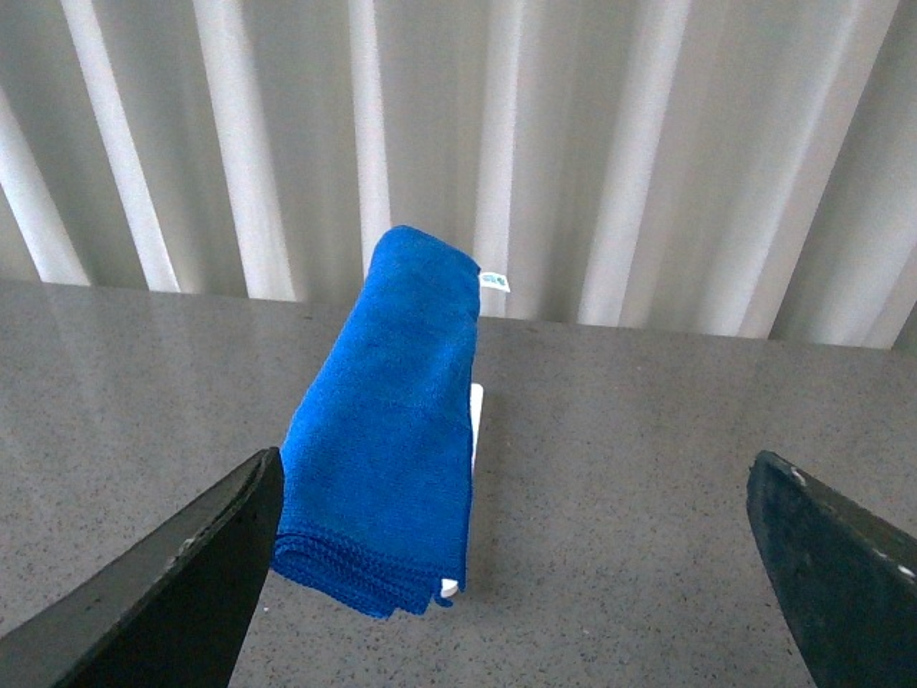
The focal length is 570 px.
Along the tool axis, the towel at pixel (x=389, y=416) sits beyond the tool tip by 0.18m.
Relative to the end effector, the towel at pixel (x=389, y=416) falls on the left.
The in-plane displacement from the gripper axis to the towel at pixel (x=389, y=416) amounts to 0.05m left and 0.12m down.
